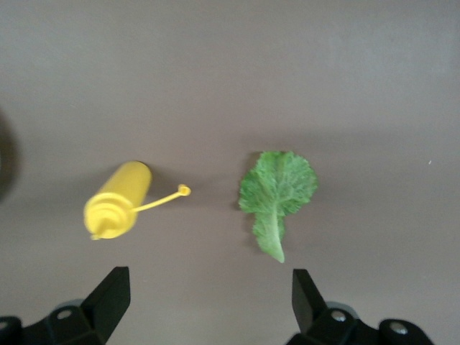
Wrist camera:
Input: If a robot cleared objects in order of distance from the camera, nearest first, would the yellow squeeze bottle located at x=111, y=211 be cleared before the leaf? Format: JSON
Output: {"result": "yes"}
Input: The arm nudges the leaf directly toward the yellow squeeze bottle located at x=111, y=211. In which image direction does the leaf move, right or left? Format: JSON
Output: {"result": "left"}
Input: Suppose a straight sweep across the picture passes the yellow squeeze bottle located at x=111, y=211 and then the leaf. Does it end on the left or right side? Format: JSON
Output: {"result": "right"}
